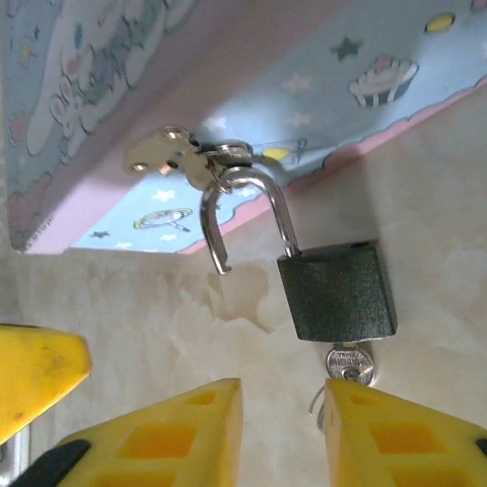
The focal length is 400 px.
Query: If a tool must reach the shackle @ [251, 218] from the side not facing the key @ [350, 365], is that right or left, from the camera's view?
Result: left
Query: Would a gripper moving from the shackle @ [251, 218] to the key @ [350, 365] need to go leftward in the frame?
Result: no
Query: Reading the photo as a north-up map, which of the shackle @ [251, 218] or the key @ [350, 365] would you reach first when walking in from its southern edge?
Result: the key
Query: Suppose you tipped the photo onto its side so its top edge faced right. Which of the key @ [350, 365] or the shackle @ [251, 218] would sit nearer the right edge?
Result: the shackle
